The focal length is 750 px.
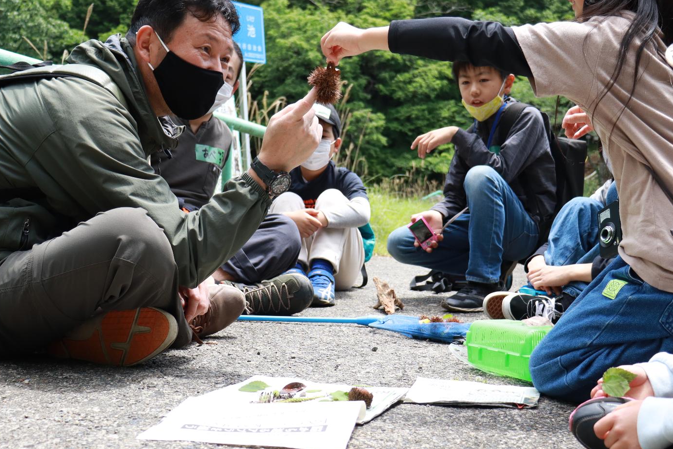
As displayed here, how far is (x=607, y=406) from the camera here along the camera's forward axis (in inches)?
62.8

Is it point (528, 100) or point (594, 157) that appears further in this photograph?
point (528, 100)

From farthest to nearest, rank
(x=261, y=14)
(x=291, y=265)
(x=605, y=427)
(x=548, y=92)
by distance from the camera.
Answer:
(x=261, y=14) → (x=291, y=265) → (x=548, y=92) → (x=605, y=427)

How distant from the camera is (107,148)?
2.32m

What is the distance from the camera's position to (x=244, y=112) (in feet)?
23.0

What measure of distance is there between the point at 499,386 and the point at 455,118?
24.3 metres

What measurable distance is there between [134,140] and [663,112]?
1.59 metres

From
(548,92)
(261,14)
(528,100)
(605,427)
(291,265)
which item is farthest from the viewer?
(528,100)

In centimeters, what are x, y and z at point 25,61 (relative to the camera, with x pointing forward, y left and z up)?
(329, 133, 70)

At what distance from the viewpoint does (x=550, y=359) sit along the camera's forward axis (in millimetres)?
2269

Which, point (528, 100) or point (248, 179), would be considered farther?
point (528, 100)

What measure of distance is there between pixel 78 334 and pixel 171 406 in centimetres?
57

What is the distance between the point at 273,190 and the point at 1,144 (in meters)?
0.84

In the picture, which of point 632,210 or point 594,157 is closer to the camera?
point 632,210

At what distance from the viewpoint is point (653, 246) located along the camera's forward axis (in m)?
1.99

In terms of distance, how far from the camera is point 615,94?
79.9 inches

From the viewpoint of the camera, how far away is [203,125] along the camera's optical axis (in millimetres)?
4082

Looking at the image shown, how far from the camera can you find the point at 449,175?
4774 millimetres

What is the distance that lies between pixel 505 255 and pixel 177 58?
250cm

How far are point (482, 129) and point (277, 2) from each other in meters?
21.9

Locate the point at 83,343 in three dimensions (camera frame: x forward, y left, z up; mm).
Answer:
(2471, 807, -378)

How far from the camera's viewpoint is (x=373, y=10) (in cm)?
2610

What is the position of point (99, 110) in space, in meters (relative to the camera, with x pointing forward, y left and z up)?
(2.37, 0.73, 0.35)
